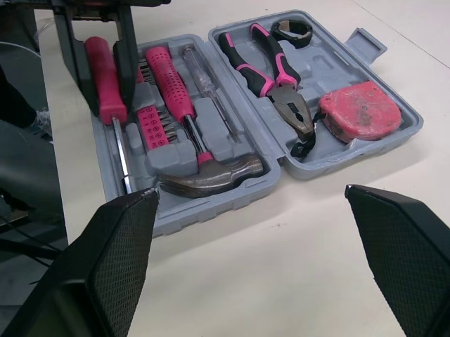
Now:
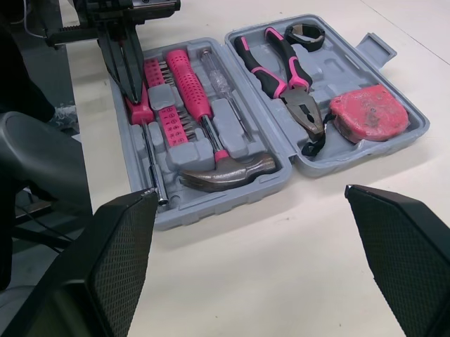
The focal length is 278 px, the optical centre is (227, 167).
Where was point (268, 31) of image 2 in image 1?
[254, 27]
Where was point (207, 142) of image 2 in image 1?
[189, 144]
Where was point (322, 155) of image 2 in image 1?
[312, 156]
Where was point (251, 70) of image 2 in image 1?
[236, 67]
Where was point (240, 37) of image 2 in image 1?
[224, 33]
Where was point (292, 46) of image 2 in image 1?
[279, 43]
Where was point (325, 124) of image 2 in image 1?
[315, 123]
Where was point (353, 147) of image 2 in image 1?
[344, 147]
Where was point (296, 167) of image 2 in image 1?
[285, 169]
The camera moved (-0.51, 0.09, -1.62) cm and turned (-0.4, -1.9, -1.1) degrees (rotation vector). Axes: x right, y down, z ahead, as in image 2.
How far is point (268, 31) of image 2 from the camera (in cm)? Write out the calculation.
In image 1: (254, 27)
Lens distortion: small
Without the rotation = (254, 27) rotated by (0.4, 1.9, 1.1) degrees = (266, 25)
Disparity in y = 25 - 31 = -6 px, too small to triangulate
Depth: about 31.4 cm
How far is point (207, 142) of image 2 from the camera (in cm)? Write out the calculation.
In image 1: (189, 144)
Lens distortion: small
Without the rotation = (189, 144) rotated by (0.4, 1.9, 1.1) degrees = (199, 142)
Disparity in x = 199 - 207 = -8 px, too small to triangulate
Depth: about 23.5 cm
